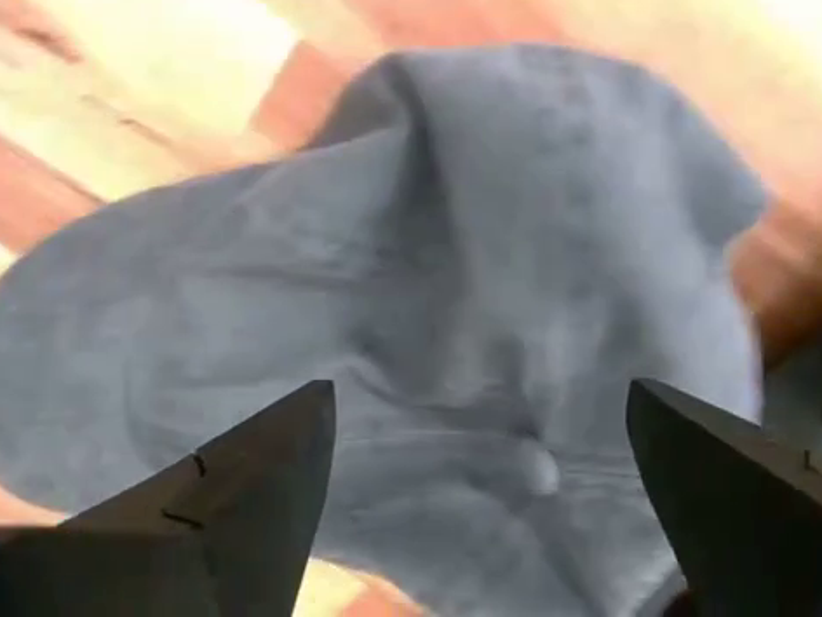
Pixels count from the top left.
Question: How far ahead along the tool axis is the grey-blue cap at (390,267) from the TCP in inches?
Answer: 2.3

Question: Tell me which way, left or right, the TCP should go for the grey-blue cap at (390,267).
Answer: left

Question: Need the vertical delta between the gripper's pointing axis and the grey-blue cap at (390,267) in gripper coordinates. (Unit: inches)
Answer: up 0.3

